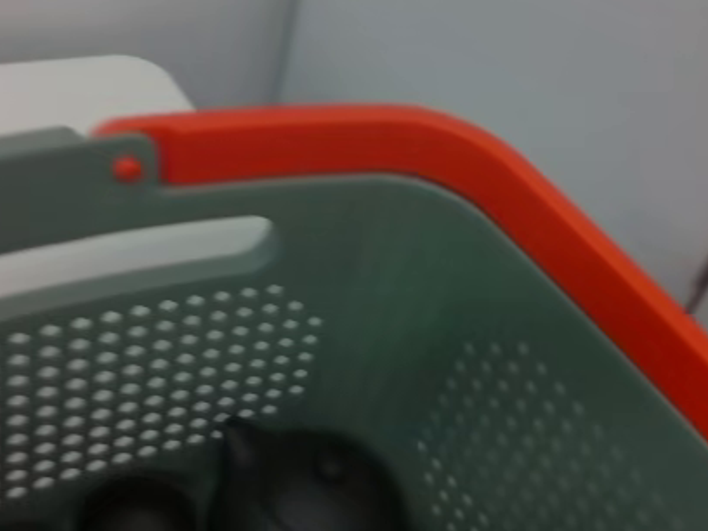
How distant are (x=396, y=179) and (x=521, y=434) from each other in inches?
3.99

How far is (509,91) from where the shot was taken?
512 millimetres

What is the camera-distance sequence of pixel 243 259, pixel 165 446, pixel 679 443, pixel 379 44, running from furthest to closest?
pixel 379 44 > pixel 165 446 > pixel 243 259 > pixel 679 443

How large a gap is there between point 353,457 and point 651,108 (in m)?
0.19

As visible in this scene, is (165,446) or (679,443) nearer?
(679,443)

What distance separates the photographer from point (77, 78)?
0.66 meters

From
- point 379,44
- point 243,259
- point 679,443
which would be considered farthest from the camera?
point 379,44

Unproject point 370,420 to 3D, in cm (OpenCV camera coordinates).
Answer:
(0.7, 6.6, 44.3)

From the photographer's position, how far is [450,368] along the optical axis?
0.40 meters

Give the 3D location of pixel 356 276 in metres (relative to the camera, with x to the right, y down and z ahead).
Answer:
(0.001, 0.004, 0.392)

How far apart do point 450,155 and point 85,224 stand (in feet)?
0.39

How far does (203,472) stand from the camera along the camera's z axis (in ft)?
1.43

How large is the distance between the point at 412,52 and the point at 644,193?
19.4 cm

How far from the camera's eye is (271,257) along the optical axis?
0.37m

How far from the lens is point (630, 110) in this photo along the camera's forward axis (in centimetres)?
44.0

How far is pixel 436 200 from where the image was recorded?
0.37m

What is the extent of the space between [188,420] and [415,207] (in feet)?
0.41

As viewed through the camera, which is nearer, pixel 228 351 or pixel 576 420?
pixel 576 420

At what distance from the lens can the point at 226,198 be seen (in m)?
0.34

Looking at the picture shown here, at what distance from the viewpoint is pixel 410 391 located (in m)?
0.42

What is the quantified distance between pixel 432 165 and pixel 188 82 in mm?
406

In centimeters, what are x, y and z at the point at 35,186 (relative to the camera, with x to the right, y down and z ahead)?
(-8.8, -2.2, 30.3)

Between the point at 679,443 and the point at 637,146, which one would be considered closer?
the point at 679,443
